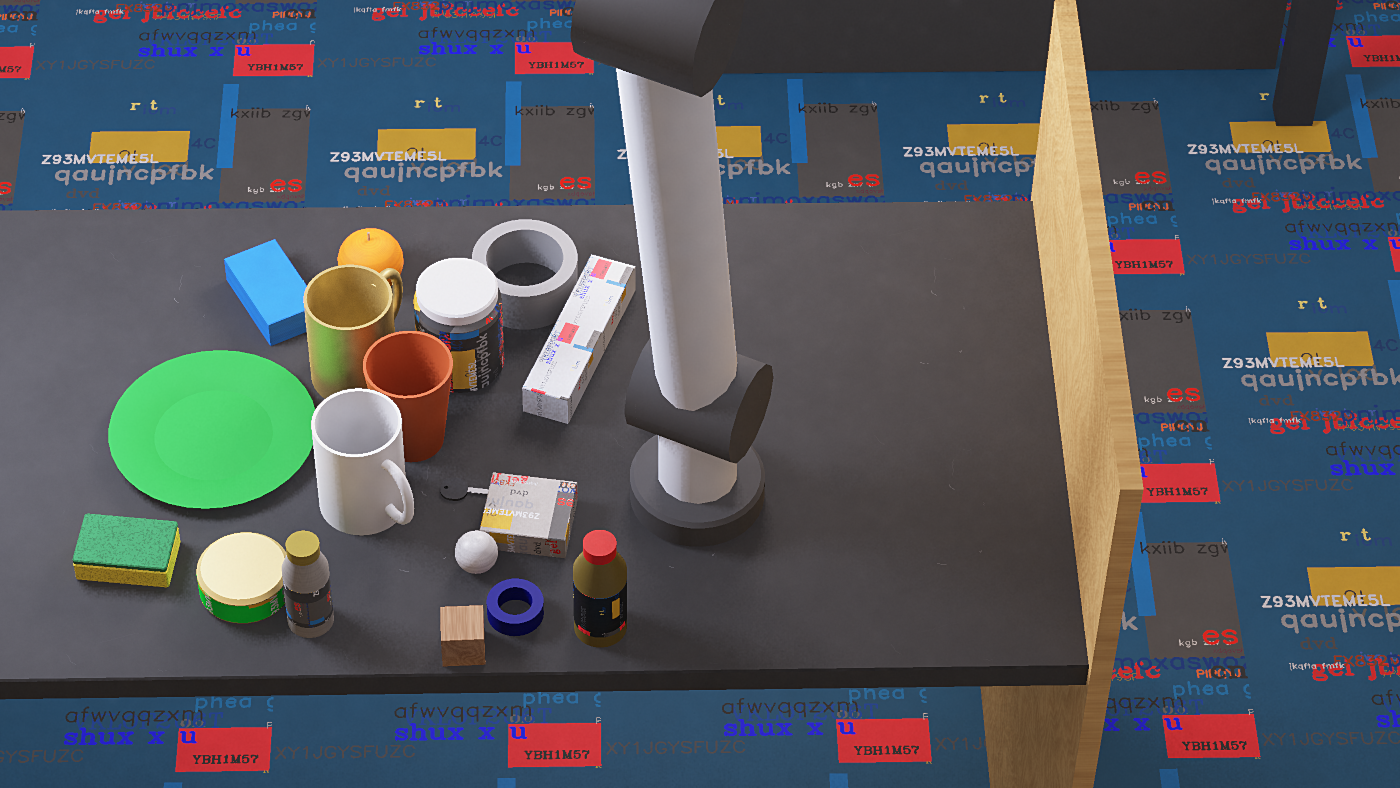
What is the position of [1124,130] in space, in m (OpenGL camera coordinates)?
(0.568, 0.352, -4.826)

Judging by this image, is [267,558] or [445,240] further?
[445,240]

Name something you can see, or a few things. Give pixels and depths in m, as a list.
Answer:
- jar (463,319): 3.404 m
- block (462,635): 3.245 m

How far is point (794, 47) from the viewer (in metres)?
4.85

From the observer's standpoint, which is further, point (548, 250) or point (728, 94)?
point (728, 94)

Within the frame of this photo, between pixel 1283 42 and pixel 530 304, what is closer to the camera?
pixel 530 304

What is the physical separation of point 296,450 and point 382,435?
3.83 inches

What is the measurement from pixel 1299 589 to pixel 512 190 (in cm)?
116.3

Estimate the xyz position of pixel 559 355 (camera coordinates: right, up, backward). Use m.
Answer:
(-0.135, 0.037, -3.472)

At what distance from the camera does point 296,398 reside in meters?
3.46

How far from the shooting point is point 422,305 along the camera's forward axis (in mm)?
3413

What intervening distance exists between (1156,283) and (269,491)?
1.62 meters

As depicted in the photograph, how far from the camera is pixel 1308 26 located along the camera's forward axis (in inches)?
184.77

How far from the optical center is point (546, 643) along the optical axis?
10.792ft

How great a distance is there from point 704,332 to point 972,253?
552mm

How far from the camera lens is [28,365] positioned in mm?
3501

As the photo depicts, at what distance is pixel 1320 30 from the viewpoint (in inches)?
185.00

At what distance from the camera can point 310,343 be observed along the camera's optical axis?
3437 millimetres
